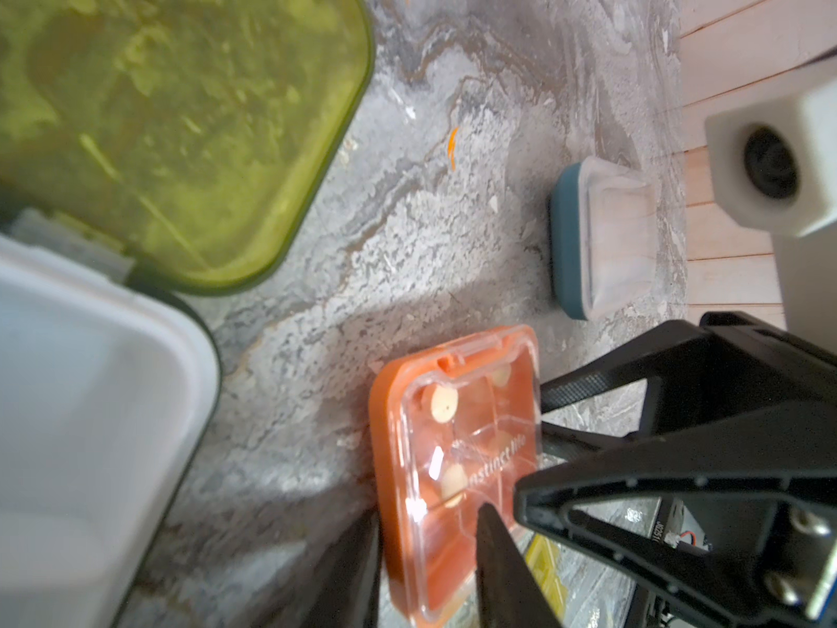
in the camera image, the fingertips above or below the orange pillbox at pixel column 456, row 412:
below
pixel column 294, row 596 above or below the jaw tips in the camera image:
below
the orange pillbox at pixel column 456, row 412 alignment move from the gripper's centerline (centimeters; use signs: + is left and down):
(-0.8, -1.9)
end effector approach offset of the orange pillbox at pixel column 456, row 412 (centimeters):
1.9
